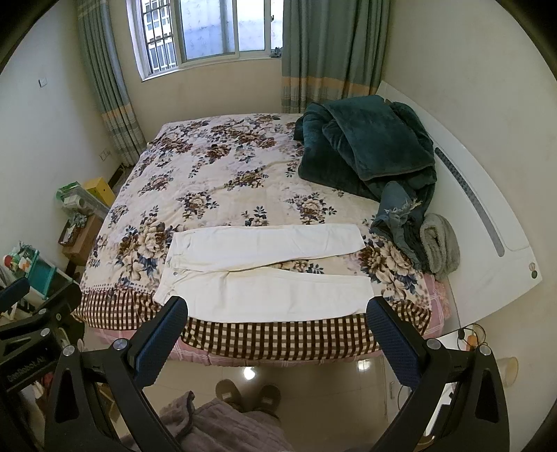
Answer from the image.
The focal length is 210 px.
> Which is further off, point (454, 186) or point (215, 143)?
I think point (215, 143).
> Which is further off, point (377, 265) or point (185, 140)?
I think point (185, 140).
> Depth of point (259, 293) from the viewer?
Maybe 88.4 centimeters.
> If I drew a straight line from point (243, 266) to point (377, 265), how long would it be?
About 65.3 centimeters.
